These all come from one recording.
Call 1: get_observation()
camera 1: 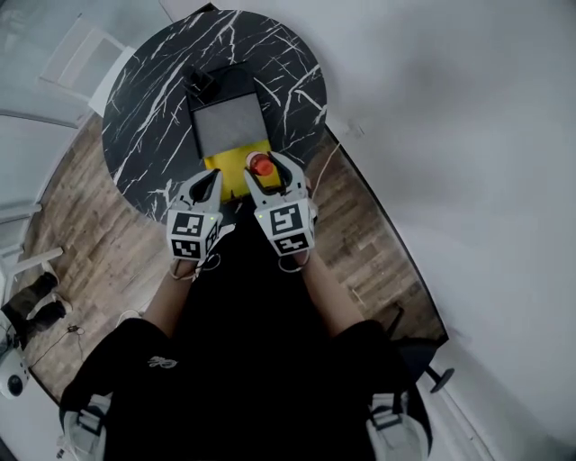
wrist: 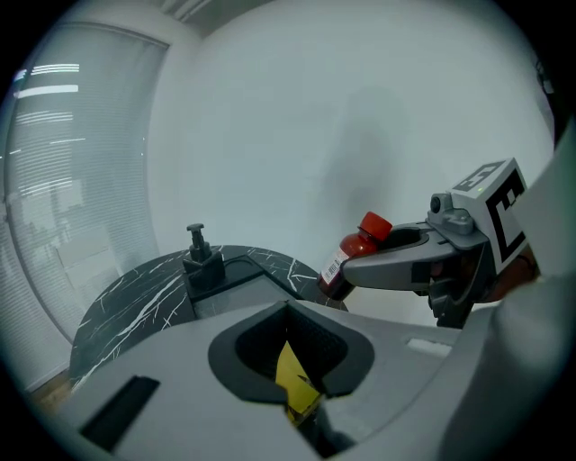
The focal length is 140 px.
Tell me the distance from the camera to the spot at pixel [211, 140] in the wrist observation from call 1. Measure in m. 0.695 m
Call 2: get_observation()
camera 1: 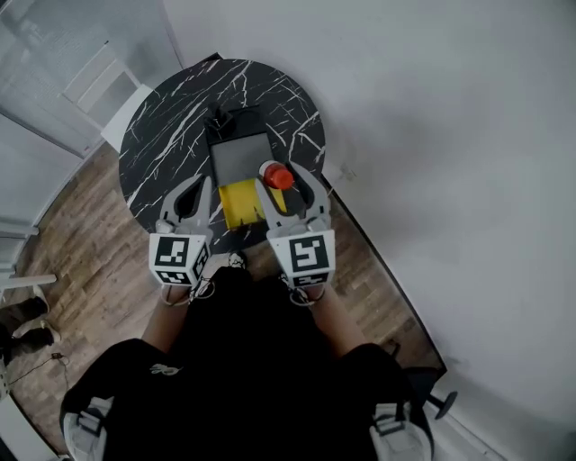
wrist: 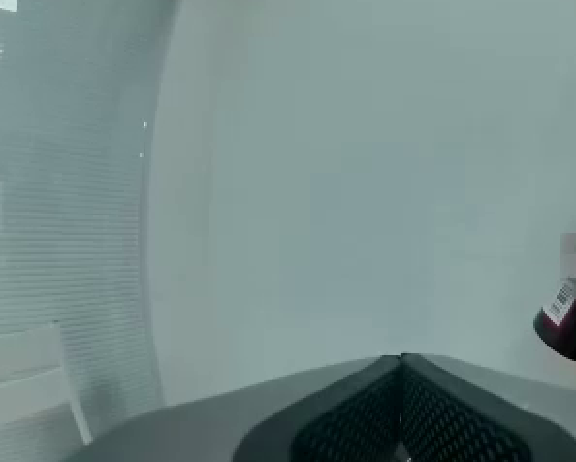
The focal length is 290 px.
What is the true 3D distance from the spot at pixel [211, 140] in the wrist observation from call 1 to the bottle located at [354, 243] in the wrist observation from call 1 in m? 0.981 m
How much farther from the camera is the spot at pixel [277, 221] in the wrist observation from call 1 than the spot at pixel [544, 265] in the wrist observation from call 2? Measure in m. 0.234 m
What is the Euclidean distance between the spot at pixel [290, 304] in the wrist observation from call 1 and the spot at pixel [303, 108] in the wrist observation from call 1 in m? 0.725 m
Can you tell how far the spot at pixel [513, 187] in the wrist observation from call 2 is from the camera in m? 0.479 m
